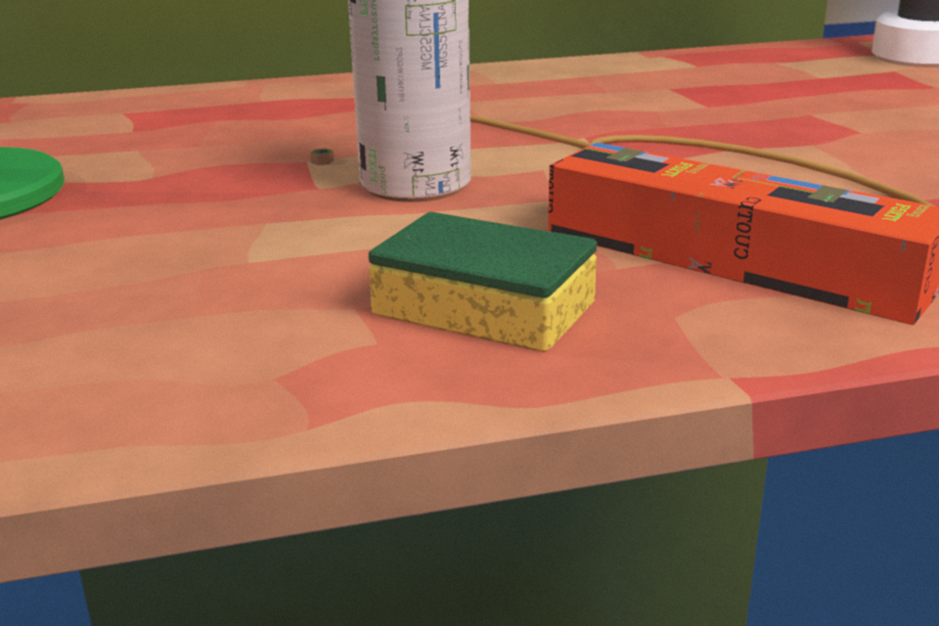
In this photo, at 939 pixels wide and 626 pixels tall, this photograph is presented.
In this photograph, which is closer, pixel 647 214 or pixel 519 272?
pixel 519 272

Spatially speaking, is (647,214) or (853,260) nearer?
(853,260)

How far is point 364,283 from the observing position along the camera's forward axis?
503 mm

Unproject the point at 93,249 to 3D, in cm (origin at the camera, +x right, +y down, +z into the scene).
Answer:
(-19.5, -3.3, 54.6)

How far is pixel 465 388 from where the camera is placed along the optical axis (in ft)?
1.35

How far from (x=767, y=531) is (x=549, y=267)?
144.9cm

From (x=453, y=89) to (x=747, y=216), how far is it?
186 millimetres

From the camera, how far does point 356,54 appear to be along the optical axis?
57.9cm

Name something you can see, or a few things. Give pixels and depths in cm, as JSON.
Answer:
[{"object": "sponge", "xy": [484, 279], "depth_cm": 43.4}]

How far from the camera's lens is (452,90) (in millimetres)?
581

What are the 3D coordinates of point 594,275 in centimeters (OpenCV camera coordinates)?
(5.6, -1.7, 47.0)

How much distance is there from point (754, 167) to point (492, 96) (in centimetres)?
24.1

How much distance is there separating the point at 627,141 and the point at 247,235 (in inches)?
10.68

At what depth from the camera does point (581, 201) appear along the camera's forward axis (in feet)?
1.75

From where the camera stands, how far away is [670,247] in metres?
0.51

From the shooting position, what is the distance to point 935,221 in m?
0.46

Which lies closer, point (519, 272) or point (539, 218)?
point (519, 272)

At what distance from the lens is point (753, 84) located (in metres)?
0.83
